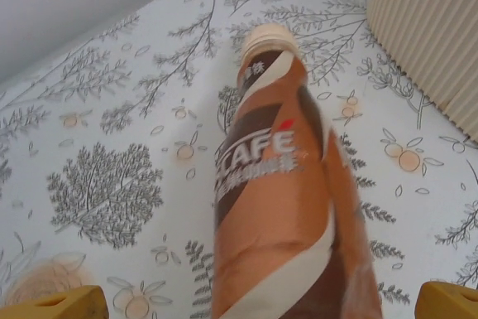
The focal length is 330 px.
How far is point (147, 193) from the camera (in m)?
0.17
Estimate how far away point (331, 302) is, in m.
0.09
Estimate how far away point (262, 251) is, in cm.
10.1
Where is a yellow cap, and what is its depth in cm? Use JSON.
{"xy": [271, 31], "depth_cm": 17.4}
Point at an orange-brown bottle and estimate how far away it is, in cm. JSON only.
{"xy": [297, 305], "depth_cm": 8.9}
